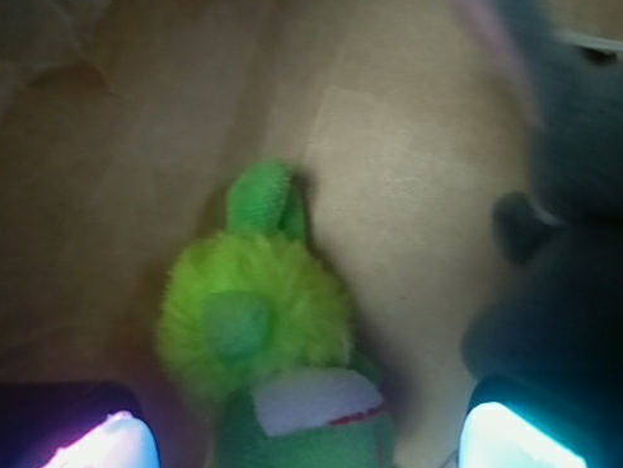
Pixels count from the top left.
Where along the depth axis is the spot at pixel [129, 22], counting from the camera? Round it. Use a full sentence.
From where the picture was taken, the spot at pixel [129, 22] is about 9 cm away.
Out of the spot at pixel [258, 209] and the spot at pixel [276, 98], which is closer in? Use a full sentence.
Comparing how far the spot at pixel [258, 209] and the spot at pixel [276, 98] are from the camera, the nearer is the spot at pixel [258, 209].
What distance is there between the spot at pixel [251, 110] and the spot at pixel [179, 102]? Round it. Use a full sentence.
The segment joining the spot at pixel [251, 110] and the spot at pixel [179, 102] has a length of 2 cm.
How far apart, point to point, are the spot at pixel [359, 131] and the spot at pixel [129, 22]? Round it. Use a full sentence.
The real-world distance between the spot at pixel [359, 131] and the spot at pixel [129, 22] is approximately 6 cm.
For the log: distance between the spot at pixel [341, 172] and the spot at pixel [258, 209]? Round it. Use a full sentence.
The actual distance between the spot at pixel [341, 172] and the spot at pixel [258, 209] is close to 3 cm.
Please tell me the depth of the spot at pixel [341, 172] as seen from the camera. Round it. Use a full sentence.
The spot at pixel [341, 172] is at a depth of 11 cm.
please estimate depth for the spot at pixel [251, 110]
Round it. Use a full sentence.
The spot at pixel [251, 110] is at a depth of 11 cm.
